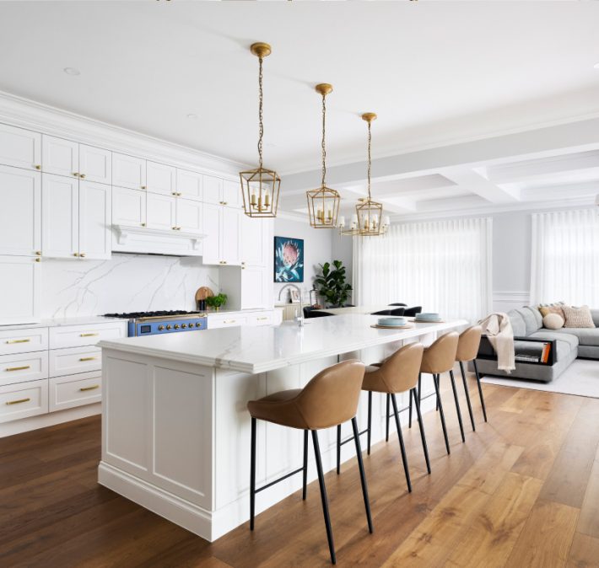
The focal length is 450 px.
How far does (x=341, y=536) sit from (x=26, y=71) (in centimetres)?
365

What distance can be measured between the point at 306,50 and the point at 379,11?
1.91ft

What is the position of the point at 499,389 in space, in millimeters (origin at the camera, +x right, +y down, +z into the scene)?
(2222, 1174, 5004)

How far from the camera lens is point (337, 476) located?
2.81 m

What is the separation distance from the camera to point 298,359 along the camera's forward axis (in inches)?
82.5

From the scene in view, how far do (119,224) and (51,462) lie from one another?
2274 millimetres

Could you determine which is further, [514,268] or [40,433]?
[514,268]

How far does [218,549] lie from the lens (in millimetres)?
2018

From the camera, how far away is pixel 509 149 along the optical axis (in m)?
4.34

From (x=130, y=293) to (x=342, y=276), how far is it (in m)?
5.26

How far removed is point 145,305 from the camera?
5.16 m

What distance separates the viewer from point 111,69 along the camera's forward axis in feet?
10.6

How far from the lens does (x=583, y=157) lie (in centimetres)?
540

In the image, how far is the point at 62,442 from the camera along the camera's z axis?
342cm

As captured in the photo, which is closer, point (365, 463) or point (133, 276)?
point (365, 463)

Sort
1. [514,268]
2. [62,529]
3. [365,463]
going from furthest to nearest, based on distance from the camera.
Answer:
[514,268] → [365,463] → [62,529]

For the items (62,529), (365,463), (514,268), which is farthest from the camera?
(514,268)

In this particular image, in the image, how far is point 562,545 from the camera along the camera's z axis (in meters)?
2.06

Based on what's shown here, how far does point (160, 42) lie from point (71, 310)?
2761 millimetres

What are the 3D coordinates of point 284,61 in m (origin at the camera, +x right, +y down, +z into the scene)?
(-0.10, -1.54, 3.12)

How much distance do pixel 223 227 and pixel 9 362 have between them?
2729mm

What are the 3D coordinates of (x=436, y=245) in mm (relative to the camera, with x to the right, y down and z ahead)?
(2616, -732, 8609)

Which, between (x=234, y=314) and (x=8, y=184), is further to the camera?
(x=234, y=314)
